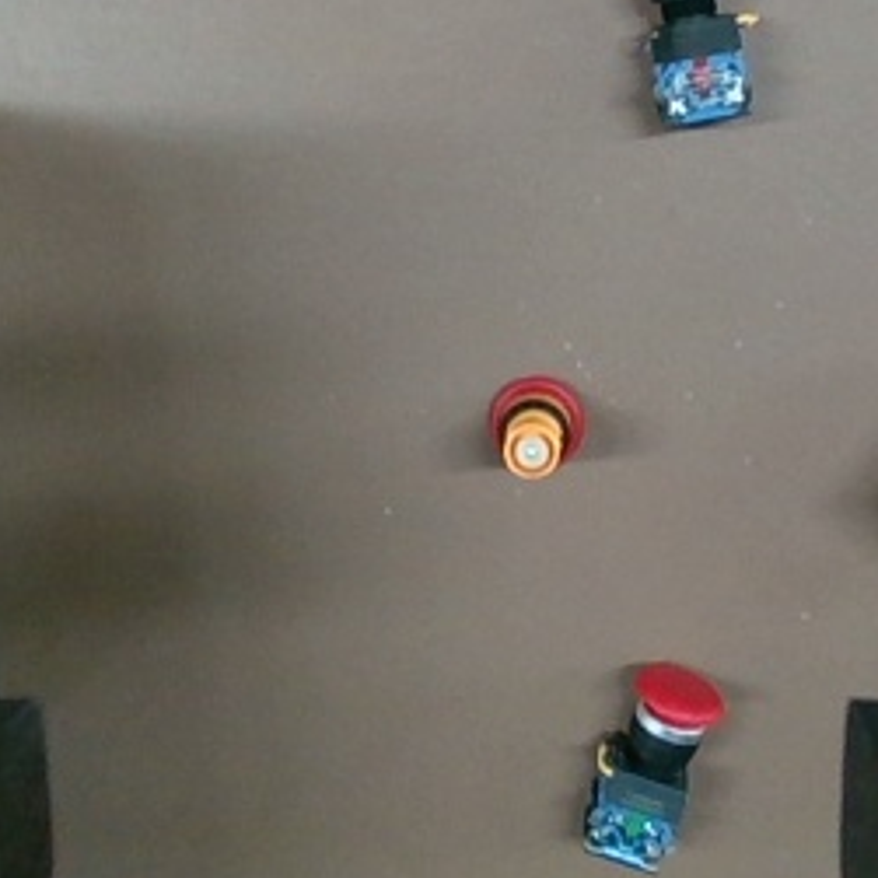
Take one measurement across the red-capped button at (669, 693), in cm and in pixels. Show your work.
Physical size: about 3.5 cm
Endpoints: (639, 684), (722, 711)
Size in pixels = sqrt((722 - 639)^2 + (711 - 684)^2) = 87 px
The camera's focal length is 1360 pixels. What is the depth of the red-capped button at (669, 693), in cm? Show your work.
Distance from the camera = focal length * physical size / size in pixels = 1360 * 3.5 / 87 = 54.7 cm
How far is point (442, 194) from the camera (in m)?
0.540
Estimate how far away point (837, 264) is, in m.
0.539
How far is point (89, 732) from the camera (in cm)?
57.9
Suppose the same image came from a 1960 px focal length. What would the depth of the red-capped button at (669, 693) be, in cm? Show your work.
Distance from the camera = focal length * physical size / size in pixels = 1960 * 3.5 / 87 = 78.9 cm
